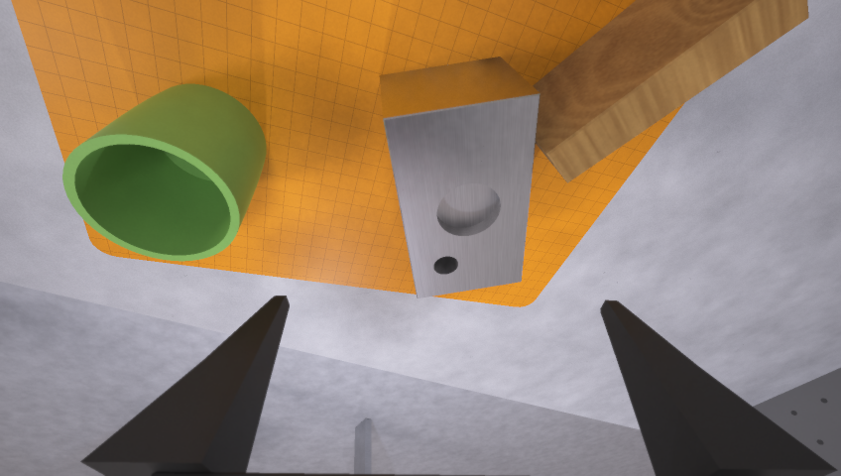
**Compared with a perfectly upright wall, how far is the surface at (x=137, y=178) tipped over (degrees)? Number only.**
2

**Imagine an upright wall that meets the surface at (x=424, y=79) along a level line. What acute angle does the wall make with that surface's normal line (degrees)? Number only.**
90

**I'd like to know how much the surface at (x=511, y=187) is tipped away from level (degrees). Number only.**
0

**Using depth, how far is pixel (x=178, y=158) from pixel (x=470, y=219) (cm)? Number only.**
16

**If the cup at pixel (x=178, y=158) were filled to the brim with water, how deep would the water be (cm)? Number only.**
6

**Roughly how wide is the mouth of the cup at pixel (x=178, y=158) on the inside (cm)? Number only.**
5

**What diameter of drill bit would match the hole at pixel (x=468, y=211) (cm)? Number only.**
3

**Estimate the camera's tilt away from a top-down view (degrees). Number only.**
41

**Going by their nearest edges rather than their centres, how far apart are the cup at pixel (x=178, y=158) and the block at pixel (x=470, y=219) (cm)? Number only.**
6

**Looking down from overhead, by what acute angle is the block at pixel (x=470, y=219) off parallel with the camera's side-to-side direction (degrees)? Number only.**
83

